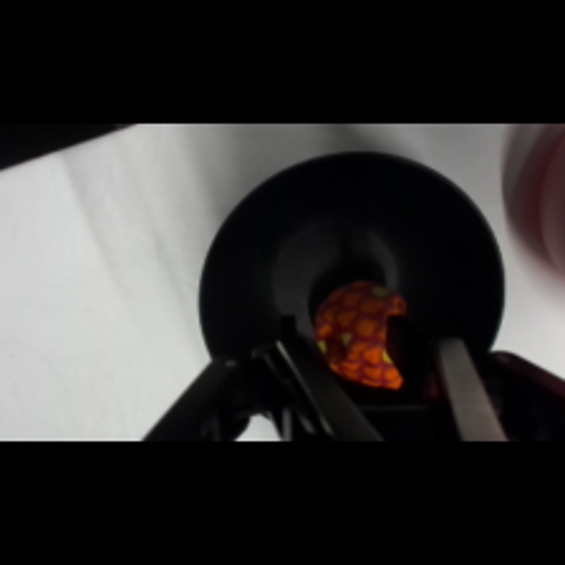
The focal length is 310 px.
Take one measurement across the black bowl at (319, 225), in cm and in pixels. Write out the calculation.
True size ≈ 16.0 cm
Opposite edges: (206, 257), (496, 251)
Size in the image = √((496 − 206)² + (257 − 251)²) = 290 px
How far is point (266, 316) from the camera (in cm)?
23.3
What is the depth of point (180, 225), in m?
0.227
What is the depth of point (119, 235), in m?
0.230
